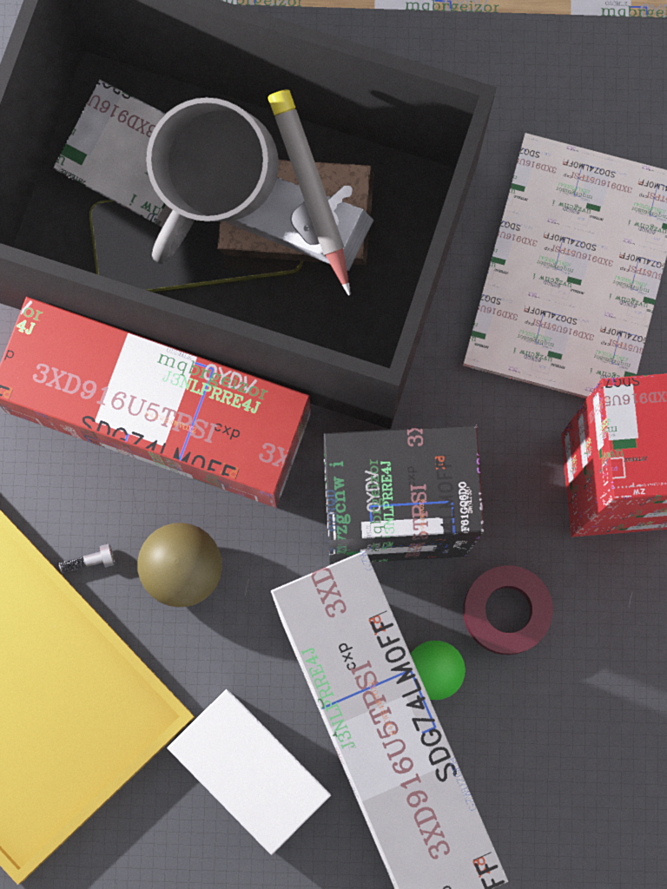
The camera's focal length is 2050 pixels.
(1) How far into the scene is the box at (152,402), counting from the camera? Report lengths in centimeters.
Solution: Approx. 135 cm
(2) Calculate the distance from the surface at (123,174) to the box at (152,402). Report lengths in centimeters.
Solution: Approx. 17 cm
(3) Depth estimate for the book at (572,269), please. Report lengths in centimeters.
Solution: Approx. 143 cm
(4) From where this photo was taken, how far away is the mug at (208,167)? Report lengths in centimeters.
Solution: Approx. 136 cm
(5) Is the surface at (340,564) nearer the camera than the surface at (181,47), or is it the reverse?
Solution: The surface at (340,564)
